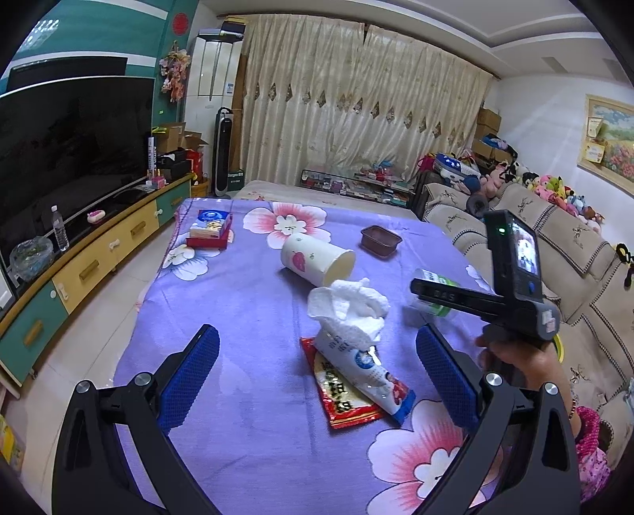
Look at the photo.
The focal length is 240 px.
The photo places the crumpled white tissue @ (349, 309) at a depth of 23 cm.
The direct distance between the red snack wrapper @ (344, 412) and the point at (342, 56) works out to 307 cm.
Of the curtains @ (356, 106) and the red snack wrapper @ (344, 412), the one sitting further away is the curtains.
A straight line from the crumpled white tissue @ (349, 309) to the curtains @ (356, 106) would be 286 cm long.
